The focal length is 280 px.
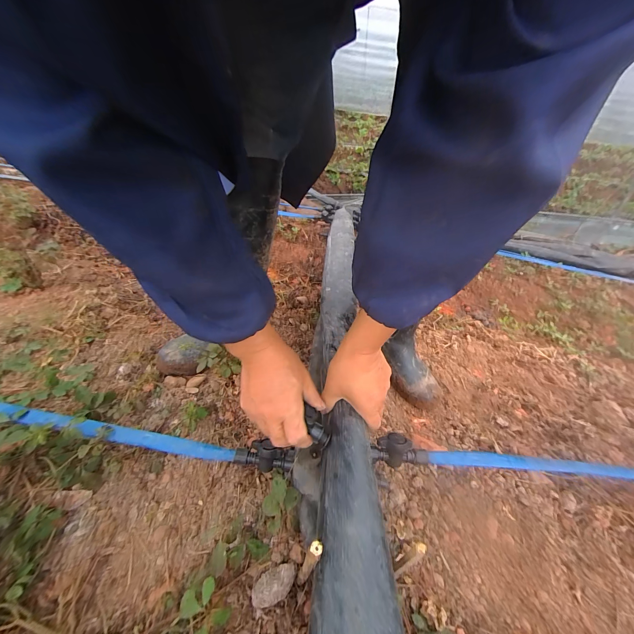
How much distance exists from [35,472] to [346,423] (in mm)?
470

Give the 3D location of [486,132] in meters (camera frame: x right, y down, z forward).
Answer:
(0.097, -0.106, 0.159)

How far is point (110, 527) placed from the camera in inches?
14.51

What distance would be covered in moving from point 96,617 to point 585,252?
222.2 centimetres

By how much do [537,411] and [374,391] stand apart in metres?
0.487

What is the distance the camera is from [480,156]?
0.163m

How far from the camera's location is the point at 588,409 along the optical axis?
0.615m

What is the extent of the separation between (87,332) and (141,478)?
388mm

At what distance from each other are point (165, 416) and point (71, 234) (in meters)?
1.319

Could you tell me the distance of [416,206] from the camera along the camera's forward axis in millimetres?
227

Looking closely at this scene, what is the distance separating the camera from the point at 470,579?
347mm

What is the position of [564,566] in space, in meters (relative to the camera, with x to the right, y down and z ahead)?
(0.333, 0.336, 0.372)

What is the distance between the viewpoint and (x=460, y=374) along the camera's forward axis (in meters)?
0.708

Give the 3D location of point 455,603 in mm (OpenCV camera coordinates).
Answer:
(166, 344, 330)

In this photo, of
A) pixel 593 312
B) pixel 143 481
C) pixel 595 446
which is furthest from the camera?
pixel 593 312

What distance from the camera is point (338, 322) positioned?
55.8cm

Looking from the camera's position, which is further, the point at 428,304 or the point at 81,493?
the point at 81,493

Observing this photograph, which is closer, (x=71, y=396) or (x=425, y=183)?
(x=425, y=183)

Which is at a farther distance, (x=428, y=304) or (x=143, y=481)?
(x=143, y=481)

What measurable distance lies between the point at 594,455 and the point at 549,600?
0.881ft

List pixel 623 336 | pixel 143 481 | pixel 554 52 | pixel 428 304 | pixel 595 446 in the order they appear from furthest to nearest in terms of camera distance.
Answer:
pixel 623 336 → pixel 595 446 → pixel 143 481 → pixel 428 304 → pixel 554 52

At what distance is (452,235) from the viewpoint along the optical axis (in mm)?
223

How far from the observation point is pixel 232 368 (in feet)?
1.710
